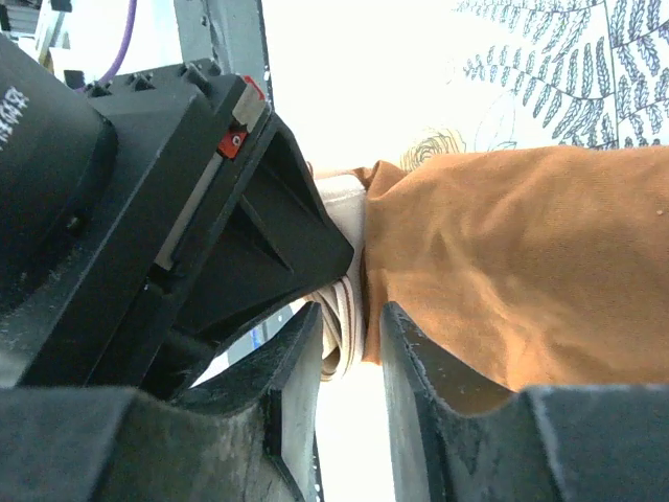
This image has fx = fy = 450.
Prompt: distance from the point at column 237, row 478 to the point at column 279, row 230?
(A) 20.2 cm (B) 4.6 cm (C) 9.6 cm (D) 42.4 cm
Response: (C)

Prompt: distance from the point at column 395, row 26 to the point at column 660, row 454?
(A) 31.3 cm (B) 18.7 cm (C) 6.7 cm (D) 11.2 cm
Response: (B)

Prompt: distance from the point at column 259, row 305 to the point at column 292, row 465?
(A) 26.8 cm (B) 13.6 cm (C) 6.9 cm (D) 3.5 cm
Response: (C)

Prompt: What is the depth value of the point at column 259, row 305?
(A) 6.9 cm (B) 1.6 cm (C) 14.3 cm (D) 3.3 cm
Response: (C)

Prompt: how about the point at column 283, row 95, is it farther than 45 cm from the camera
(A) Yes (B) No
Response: (B)

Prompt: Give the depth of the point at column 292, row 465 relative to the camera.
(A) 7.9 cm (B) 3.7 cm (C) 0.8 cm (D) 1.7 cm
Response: (A)

